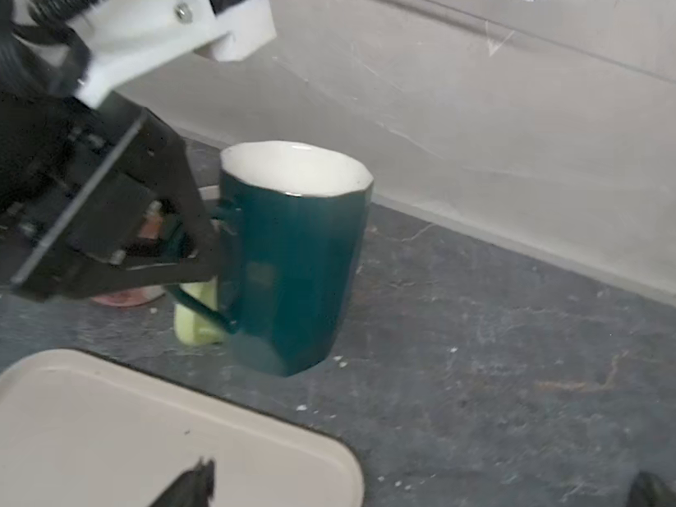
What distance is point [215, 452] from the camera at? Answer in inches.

It's 17.2 in away.

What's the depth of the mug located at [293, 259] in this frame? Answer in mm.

Estimated at 288 mm.

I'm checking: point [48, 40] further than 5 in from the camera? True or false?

true

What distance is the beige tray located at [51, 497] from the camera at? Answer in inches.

Estimated at 16.1 in.

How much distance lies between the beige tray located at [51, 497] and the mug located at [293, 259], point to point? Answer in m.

Approximately 0.241 m.

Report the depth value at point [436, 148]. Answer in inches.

It's roughly 24.6 in from the lens.

